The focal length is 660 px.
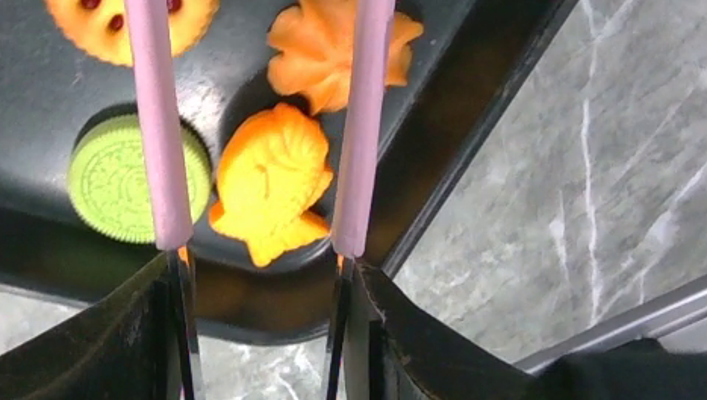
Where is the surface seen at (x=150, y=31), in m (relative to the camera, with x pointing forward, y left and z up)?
(0.111, 0.035, 0.029)

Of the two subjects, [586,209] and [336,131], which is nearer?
[336,131]

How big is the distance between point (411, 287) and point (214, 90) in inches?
4.49

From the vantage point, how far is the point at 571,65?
0.21 metres

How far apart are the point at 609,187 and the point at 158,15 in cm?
19.0

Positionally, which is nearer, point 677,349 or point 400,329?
point 400,329

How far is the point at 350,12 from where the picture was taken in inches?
7.10

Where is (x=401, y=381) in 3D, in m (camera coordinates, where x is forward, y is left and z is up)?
(0.075, -0.005, -0.020)

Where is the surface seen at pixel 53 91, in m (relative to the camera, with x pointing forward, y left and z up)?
(0.187, 0.089, 0.032)

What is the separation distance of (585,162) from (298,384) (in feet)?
0.48

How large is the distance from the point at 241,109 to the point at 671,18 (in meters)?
0.14

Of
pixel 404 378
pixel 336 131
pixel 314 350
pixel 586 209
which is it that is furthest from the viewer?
pixel 314 350

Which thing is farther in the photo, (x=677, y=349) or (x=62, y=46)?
(x=677, y=349)

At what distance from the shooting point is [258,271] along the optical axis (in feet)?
0.78

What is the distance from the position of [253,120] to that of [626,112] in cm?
12.8

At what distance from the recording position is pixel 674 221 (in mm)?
266

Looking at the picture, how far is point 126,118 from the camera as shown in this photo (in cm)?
19.2

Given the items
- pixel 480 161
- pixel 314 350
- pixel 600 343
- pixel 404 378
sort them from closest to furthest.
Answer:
pixel 404 378
pixel 480 161
pixel 314 350
pixel 600 343

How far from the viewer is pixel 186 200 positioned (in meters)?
0.12

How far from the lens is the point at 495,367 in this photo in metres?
0.08

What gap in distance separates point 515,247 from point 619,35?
0.285 feet

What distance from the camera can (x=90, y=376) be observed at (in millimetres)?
76

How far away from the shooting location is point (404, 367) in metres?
0.08
